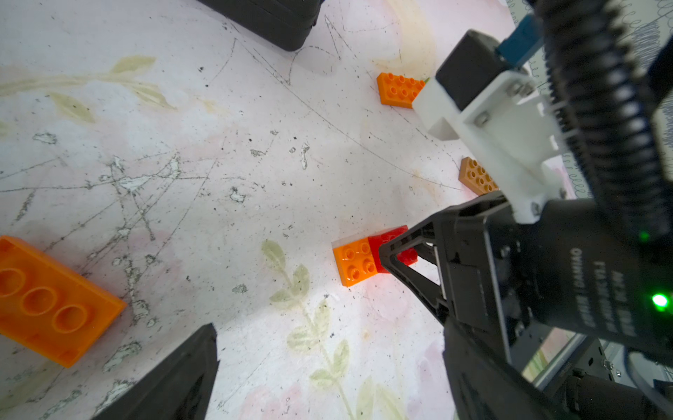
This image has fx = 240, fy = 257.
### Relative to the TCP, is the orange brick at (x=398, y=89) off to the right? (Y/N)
Y

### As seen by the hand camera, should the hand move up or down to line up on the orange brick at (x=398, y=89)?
up

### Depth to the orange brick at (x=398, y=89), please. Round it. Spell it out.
twenty-seven centimetres

